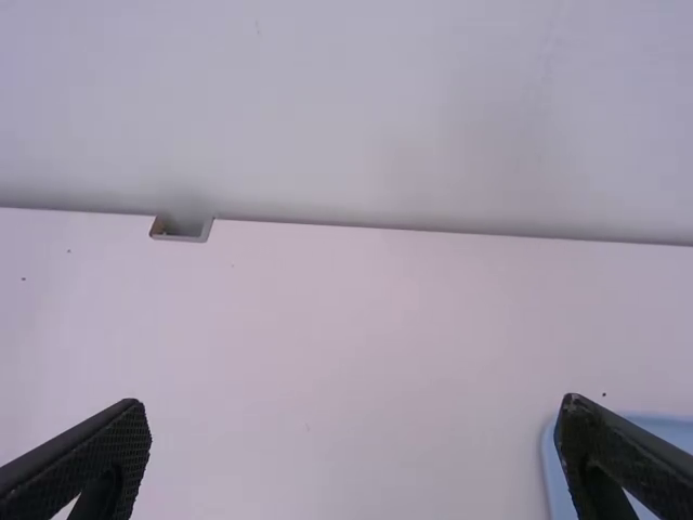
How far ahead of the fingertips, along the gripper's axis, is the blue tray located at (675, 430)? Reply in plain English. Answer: The fingertips would draw even with the blue tray after a forward move of 18 centimetres.
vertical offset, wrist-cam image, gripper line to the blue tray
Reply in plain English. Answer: Aligning the fingers with the blue tray, as seen in the wrist camera, takes a vertical move of 19 centimetres down.
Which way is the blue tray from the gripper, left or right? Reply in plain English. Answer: Compared with the jaws, the blue tray is off to the right.
